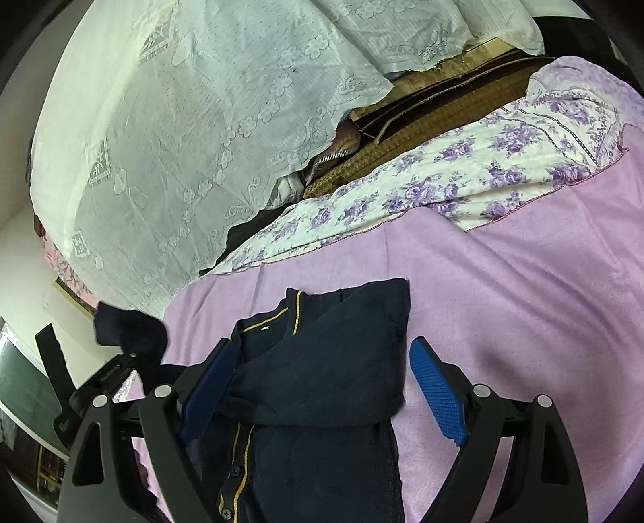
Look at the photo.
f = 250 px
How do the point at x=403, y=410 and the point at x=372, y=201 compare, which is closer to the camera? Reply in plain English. The point at x=403, y=410, I think.
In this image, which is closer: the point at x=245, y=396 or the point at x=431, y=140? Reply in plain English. the point at x=245, y=396
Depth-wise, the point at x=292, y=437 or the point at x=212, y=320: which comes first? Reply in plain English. The closer one is the point at x=292, y=437.
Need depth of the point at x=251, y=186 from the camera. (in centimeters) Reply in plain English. Somewhere near 56.4 cm.
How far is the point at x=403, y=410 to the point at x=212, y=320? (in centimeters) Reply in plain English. Roughly 44.5 cm in a straight line.
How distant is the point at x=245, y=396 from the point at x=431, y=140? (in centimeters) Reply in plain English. approx 43.7 cm
